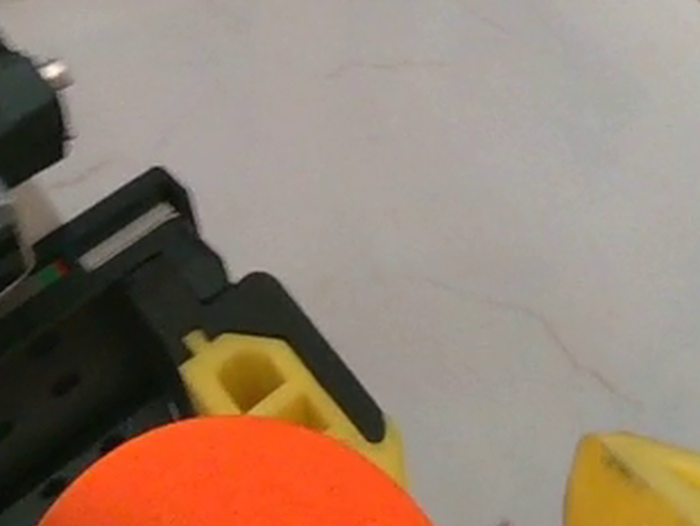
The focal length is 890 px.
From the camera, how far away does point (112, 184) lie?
557mm

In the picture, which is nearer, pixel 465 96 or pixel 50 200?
pixel 50 200

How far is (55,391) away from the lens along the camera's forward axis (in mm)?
176

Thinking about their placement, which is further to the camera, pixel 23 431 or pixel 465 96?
pixel 465 96

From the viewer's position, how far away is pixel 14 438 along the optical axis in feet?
0.571

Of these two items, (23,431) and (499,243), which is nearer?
(23,431)

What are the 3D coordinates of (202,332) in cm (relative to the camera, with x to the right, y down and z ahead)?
(-2.8, 1.3, 16.7)

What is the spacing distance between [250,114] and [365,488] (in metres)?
0.526

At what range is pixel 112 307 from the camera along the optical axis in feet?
0.570

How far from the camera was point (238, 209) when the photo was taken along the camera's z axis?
55.6 cm

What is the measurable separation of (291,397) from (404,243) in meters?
0.392

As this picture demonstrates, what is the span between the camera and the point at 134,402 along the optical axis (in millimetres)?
192

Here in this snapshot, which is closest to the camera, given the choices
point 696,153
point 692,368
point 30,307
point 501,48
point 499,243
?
point 30,307

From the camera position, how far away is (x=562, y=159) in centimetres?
60.4

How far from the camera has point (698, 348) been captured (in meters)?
0.529

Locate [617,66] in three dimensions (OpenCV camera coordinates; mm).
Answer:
(191, -142, 663)

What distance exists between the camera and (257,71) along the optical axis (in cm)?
62.9

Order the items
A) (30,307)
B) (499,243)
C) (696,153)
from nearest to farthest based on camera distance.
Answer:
(30,307), (499,243), (696,153)

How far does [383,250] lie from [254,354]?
383mm

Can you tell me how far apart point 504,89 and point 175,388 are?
0.506m

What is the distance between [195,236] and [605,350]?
1.278 feet

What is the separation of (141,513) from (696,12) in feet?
2.341

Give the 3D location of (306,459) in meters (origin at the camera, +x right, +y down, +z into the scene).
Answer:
(-0.005, 0.020, 0.097)
